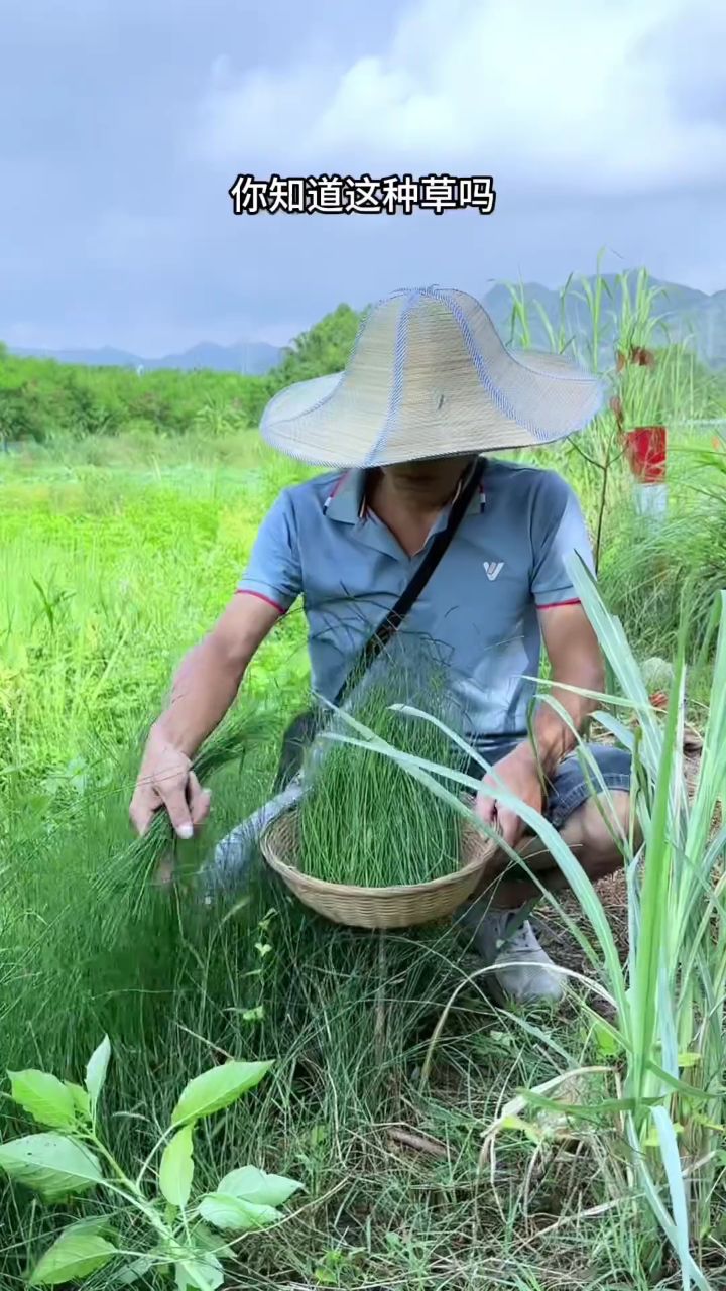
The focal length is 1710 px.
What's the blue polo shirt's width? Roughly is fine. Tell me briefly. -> Just about 0.5 metres.
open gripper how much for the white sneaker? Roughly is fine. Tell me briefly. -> It's about 0.1 metres across.
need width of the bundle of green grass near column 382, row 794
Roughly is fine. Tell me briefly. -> Approximately 0.2 metres.
